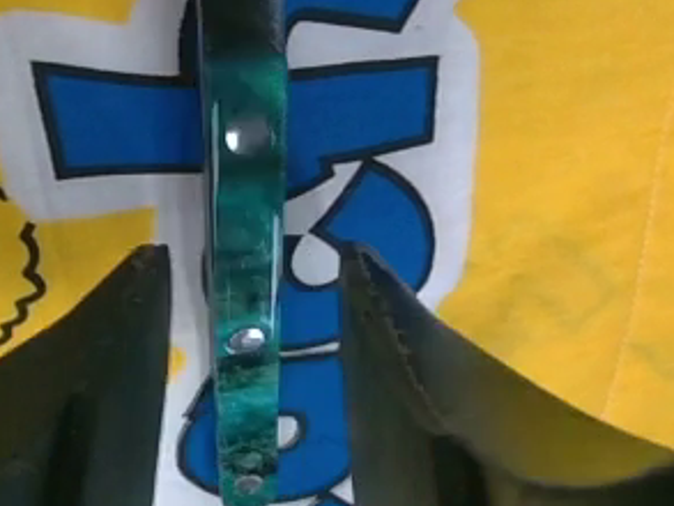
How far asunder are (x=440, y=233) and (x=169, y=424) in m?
0.088

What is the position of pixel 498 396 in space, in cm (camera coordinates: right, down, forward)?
(1.5, 1.3, 8.7)

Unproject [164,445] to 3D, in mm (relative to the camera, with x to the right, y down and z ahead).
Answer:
(-18, 19, 93)

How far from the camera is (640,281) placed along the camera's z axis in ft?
0.663

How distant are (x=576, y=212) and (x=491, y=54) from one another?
0.044m

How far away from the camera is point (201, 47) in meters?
0.124

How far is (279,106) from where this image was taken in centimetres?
13.2

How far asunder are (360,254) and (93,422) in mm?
69

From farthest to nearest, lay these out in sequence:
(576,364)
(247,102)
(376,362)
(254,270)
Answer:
(576,364) → (254,270) → (247,102) → (376,362)

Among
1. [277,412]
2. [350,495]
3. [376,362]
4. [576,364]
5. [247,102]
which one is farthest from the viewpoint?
[576,364]

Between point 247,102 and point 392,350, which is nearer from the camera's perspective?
point 392,350

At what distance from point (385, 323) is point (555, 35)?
0.237 ft

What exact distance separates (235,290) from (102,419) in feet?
0.254

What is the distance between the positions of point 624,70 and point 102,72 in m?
0.093

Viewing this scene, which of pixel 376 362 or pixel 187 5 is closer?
pixel 376 362

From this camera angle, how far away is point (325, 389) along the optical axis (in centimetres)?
9.3

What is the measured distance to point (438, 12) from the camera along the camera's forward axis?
0.145 m

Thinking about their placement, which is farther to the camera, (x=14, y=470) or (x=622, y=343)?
(x=622, y=343)

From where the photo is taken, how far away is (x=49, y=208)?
14.5cm

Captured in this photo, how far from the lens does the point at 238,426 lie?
0.592 ft

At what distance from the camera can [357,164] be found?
157 mm

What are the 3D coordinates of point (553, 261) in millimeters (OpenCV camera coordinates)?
(43, 1, 189)

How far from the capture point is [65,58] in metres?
0.130
